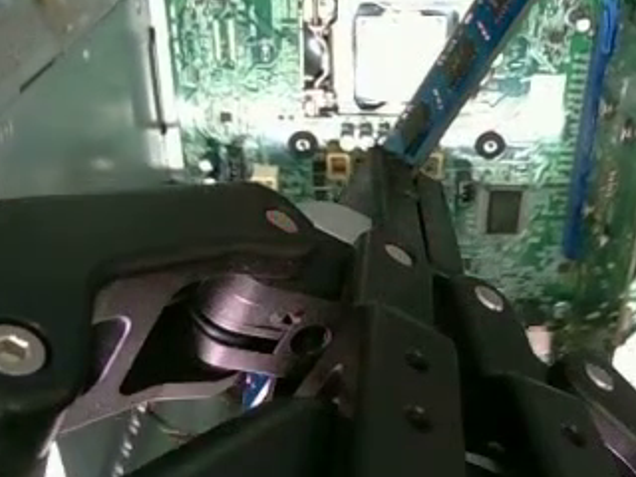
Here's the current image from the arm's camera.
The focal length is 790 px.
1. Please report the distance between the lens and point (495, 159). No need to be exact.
It's 32 centimetres away.
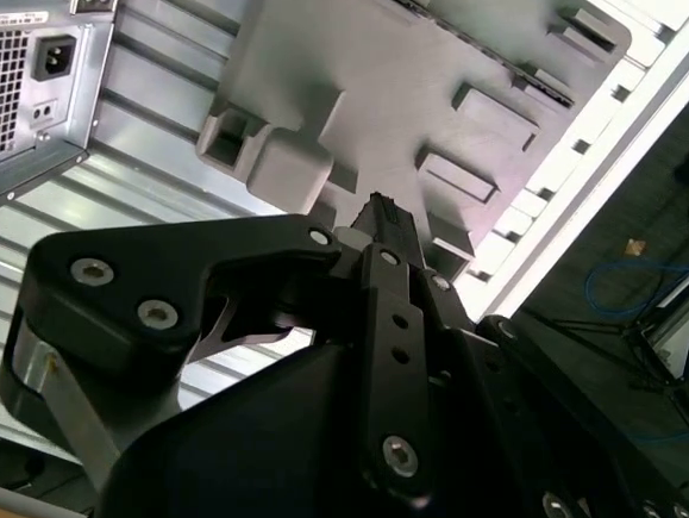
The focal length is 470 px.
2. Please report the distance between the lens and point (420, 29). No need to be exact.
It's 29 centimetres away.
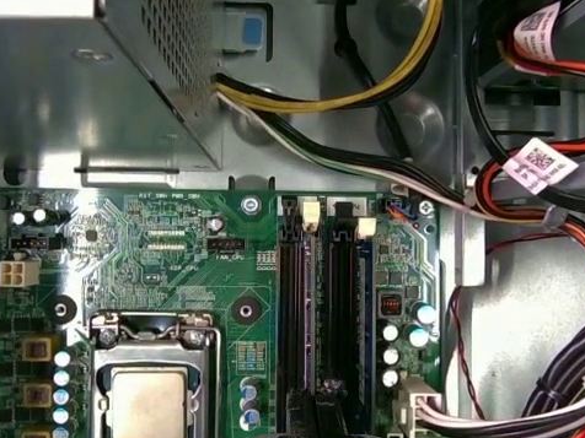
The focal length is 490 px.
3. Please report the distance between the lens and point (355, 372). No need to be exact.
It's 19 centimetres away.
